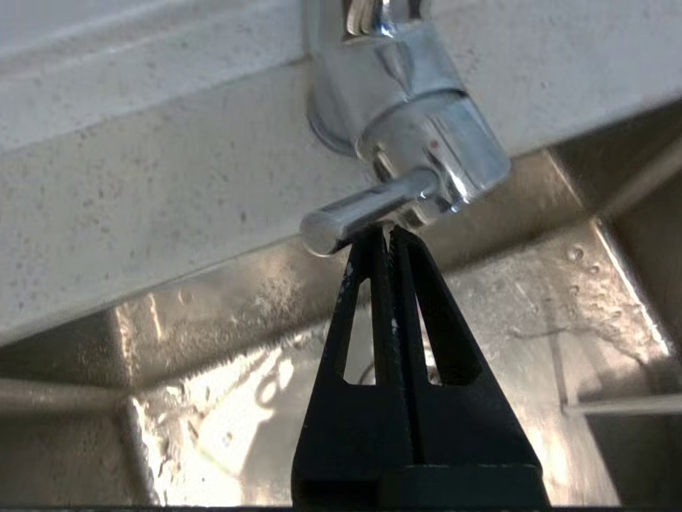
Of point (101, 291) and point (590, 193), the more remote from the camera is point (590, 193).
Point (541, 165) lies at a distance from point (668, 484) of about 13 inches.
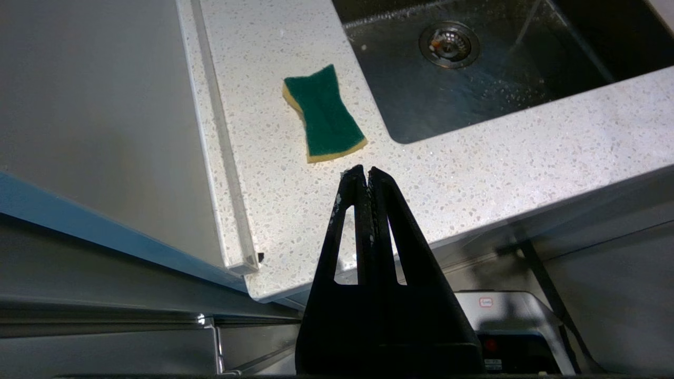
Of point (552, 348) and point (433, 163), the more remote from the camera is point (552, 348).
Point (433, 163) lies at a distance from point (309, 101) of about 5 inches.
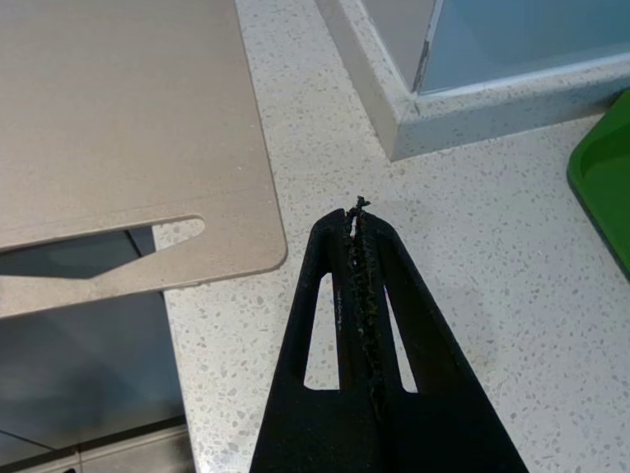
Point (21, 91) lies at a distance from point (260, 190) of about 8 inches.
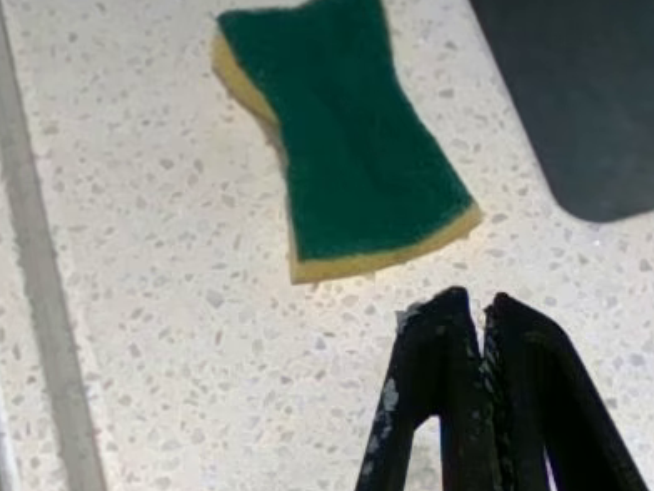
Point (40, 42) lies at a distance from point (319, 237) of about 5 inches.
